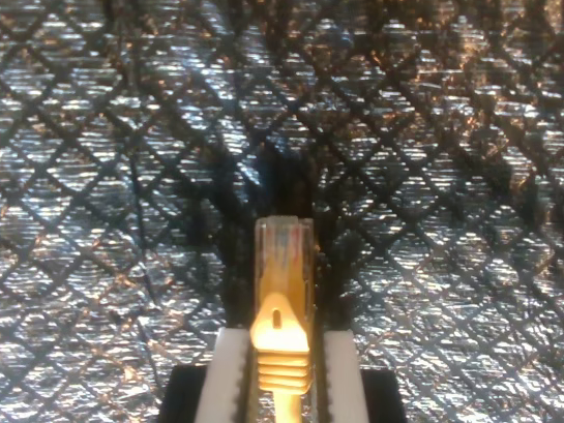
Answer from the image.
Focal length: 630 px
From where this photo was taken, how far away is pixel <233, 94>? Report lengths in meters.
About 0.121 meters.
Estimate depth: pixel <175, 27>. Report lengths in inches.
Estimated at 4.6 inches.
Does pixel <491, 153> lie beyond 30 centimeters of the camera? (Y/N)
N.
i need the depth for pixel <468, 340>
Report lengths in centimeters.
The depth is 14.4 centimeters.
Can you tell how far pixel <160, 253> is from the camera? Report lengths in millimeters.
Maybe 134 millimeters.
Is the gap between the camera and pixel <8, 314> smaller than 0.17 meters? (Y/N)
Y.
